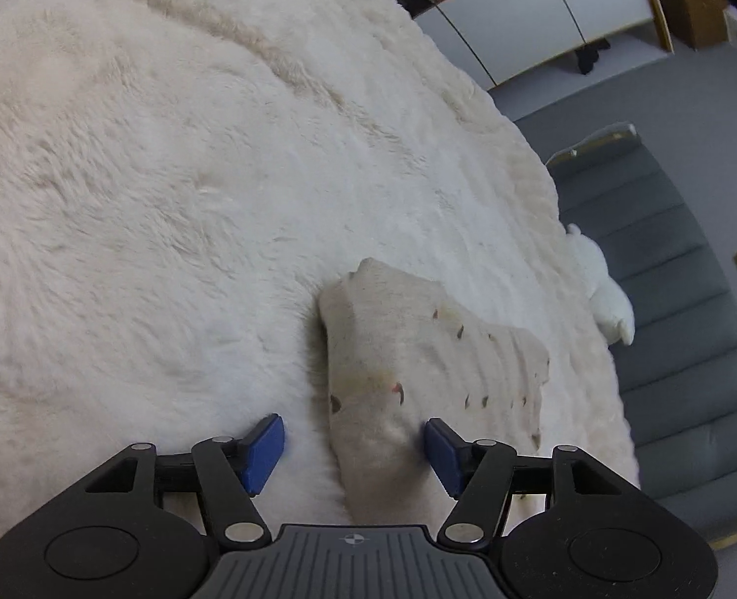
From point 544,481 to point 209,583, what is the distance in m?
0.081

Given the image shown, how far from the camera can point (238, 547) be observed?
54 mm

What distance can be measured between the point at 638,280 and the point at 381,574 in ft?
4.738

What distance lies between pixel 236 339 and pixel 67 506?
0.086 m

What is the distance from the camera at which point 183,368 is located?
11.0 centimetres

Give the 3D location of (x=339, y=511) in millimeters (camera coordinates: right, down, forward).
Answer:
(-10, 78, 122)

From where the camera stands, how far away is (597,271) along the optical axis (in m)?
1.080

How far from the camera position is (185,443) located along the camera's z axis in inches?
4.00

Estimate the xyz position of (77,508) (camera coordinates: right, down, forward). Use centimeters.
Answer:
(-6.2, 4.2, 5.1)

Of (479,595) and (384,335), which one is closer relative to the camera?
(479,595)

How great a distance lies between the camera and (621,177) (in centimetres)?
126.1

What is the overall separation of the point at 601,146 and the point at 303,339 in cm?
173.0

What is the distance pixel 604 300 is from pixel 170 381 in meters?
1.213

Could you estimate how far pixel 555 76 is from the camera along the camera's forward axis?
5.650 feet

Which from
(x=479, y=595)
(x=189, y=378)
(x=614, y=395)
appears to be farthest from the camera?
(x=614, y=395)

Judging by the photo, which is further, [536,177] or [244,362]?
[536,177]

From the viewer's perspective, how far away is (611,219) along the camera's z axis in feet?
4.083

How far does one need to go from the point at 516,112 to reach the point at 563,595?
2.374 meters

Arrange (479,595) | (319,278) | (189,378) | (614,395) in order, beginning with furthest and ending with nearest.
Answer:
(614,395) > (319,278) > (189,378) > (479,595)

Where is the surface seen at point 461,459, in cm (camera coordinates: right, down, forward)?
(2.7, 4.5, 9.6)

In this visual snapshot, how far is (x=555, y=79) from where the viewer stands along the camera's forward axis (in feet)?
5.694

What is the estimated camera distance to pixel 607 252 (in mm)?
1216

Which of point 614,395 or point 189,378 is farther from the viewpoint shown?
point 614,395
